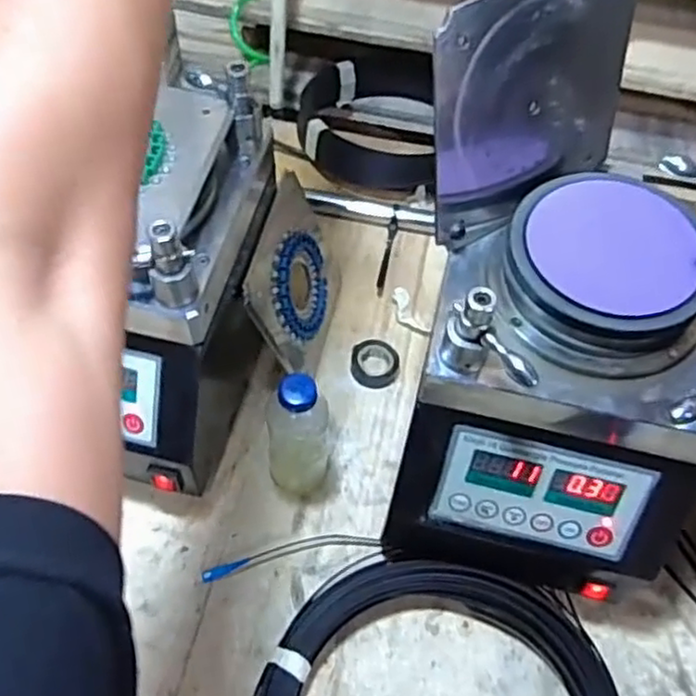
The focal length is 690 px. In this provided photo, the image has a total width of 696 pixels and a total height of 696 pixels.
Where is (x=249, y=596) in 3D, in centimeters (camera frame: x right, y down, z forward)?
(-9.4, 23.6, 62.7)

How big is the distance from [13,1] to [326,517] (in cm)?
54.1

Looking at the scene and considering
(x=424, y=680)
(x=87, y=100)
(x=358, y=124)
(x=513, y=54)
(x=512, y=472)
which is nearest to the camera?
(x=87, y=100)

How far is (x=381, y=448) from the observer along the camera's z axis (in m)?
0.722

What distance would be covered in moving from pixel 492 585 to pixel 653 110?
77.8 centimetres

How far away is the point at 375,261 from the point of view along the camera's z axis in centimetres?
85.5

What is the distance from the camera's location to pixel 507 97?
50.5 cm

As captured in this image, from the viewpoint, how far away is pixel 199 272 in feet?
1.740

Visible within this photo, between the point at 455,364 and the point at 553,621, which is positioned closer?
the point at 455,364

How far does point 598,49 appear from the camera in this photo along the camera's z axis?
1.747 ft

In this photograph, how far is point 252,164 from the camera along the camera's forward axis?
619mm

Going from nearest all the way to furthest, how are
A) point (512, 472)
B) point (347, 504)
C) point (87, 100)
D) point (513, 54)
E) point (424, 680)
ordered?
1. point (87, 100)
2. point (513, 54)
3. point (512, 472)
4. point (424, 680)
5. point (347, 504)

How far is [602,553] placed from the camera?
0.552 m

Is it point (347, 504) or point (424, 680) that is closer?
point (424, 680)

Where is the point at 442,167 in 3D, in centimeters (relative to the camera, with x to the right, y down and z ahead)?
(6.4, -12.4, 50.2)

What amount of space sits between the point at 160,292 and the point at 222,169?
0.134 meters

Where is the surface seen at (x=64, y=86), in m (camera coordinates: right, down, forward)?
(-0.091, -0.082, 0.224)

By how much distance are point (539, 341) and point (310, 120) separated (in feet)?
1.692

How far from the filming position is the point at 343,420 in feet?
2.425

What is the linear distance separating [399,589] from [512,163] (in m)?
0.370

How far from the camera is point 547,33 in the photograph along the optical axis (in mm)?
497

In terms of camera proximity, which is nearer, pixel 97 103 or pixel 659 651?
pixel 97 103

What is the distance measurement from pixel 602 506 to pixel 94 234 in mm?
451
